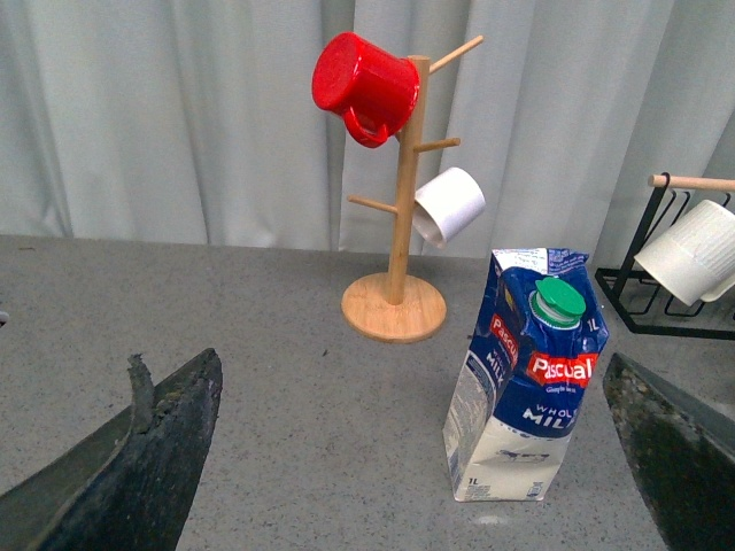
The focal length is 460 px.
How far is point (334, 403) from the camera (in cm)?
45.2
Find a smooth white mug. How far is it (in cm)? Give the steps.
Pixel: (450, 206)
Edges: (426, 183), (464, 228)
Span in pixels = √((464 - 426)² + (228 - 183)²) = 59 px
True span ≈ 6.5 cm
Depth = focal length × true span / span in pixels = 460 × 6.5 / 59 = 50.7 cm
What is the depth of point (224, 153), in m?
0.623
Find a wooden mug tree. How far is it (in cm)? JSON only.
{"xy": [396, 206], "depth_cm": 49.5}
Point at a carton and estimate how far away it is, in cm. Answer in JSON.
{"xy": [527, 380], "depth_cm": 28.1}
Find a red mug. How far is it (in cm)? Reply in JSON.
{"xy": [366, 86], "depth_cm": 37.4}
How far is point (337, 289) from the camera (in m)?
0.612
